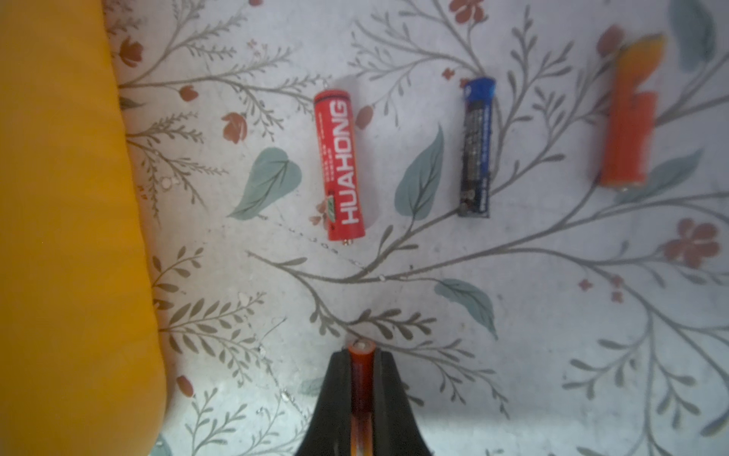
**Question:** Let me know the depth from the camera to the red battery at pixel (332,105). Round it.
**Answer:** approximately 9 cm

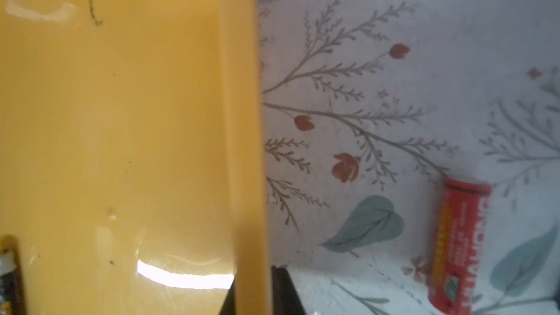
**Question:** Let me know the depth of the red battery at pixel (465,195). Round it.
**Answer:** approximately 9 cm

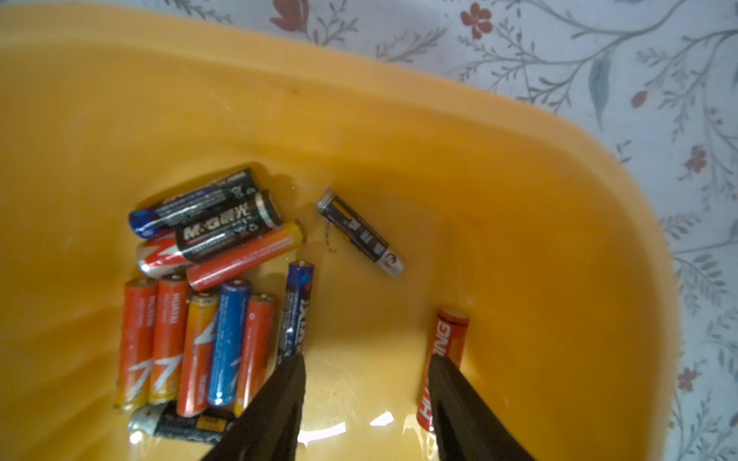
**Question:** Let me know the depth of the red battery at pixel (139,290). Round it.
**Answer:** approximately 9 cm

